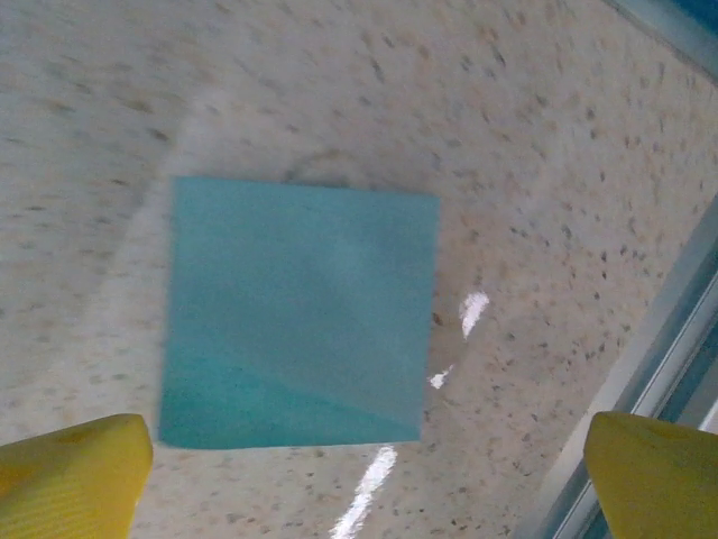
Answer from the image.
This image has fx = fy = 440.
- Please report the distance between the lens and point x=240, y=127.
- The depth is 13.1cm.
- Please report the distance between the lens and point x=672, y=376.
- The depth is 16.4cm.
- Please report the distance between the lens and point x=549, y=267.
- The depth is 14.9cm.
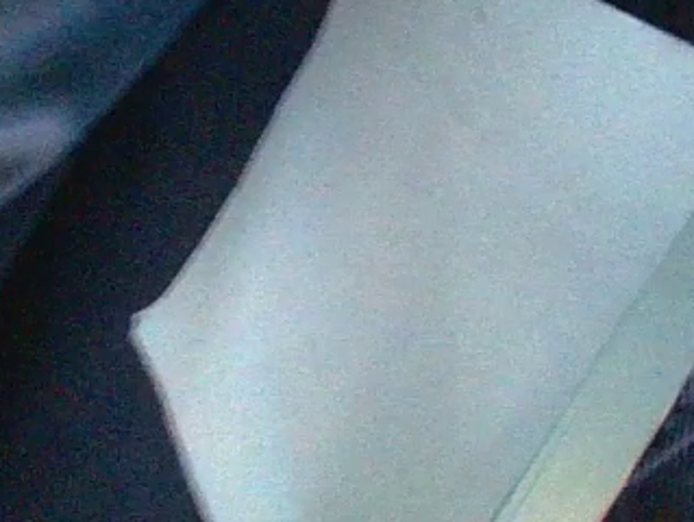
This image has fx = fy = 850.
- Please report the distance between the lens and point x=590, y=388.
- The depth is 7.3cm.
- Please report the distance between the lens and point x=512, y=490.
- The depth is 7.6cm.
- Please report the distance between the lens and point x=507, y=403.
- The depth is 7.8cm.
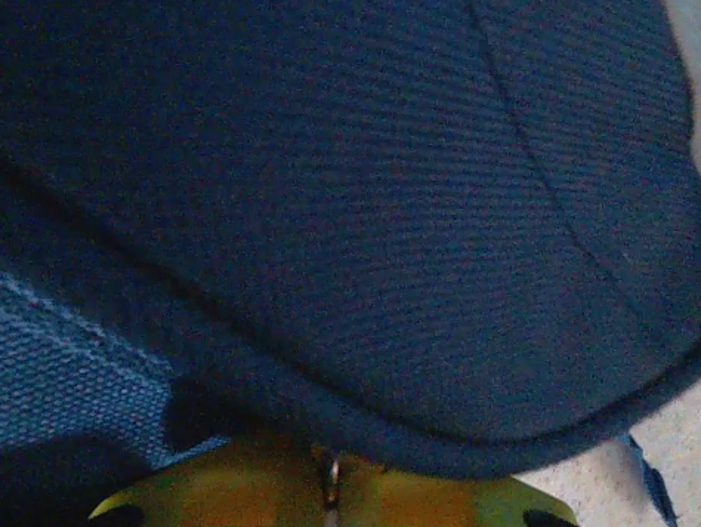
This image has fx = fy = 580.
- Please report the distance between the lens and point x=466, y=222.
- The depth is 6.5cm.
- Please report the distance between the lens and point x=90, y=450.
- The depth is 7.1cm.
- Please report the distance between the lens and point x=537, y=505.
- The depth is 6.6cm.
